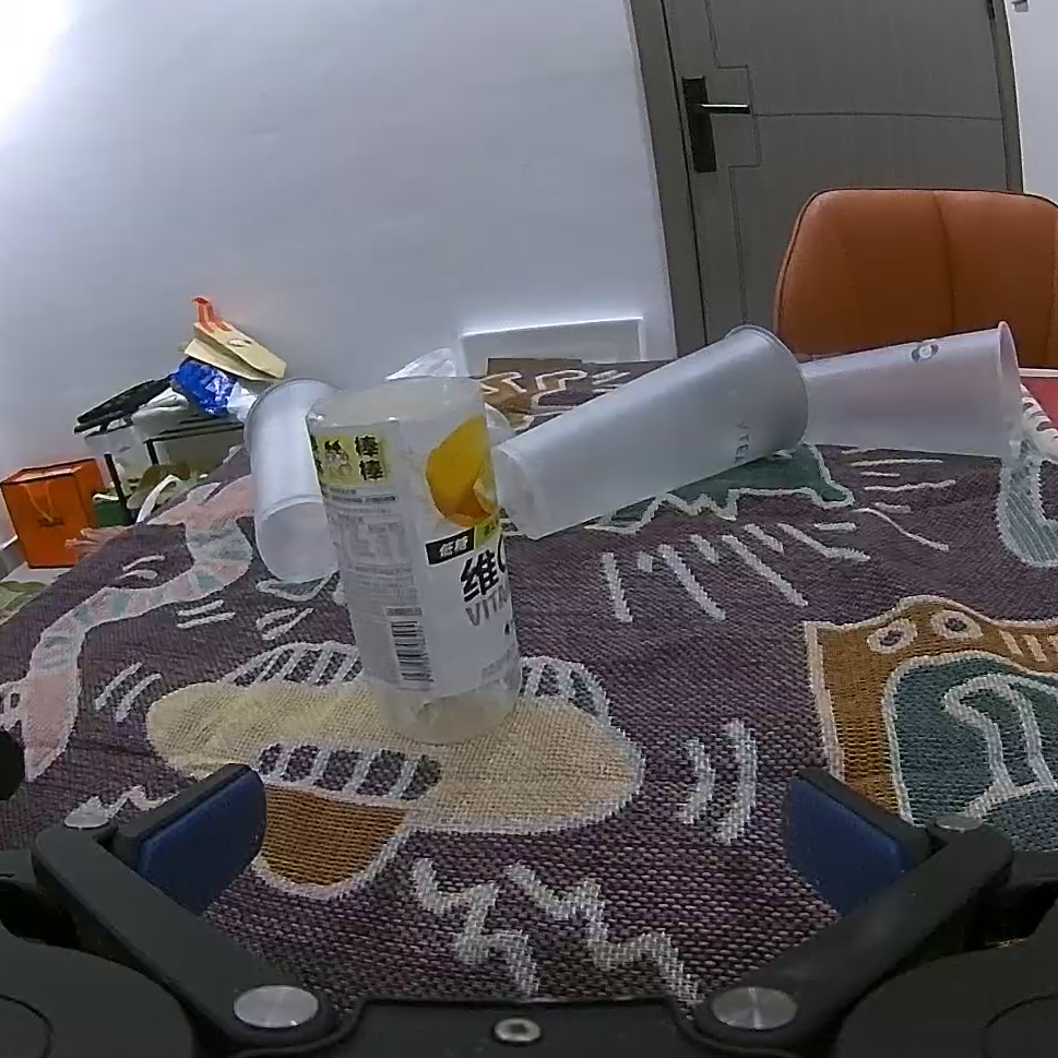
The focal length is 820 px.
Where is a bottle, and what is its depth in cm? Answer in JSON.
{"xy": [400, 450], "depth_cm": 24.6}
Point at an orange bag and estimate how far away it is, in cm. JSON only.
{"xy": [48, 500], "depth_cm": 233.7}
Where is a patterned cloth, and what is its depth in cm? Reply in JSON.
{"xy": [952, 632], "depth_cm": 28.7}
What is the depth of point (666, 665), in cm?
32.1
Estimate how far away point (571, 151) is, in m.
1.67
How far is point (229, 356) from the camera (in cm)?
197.8
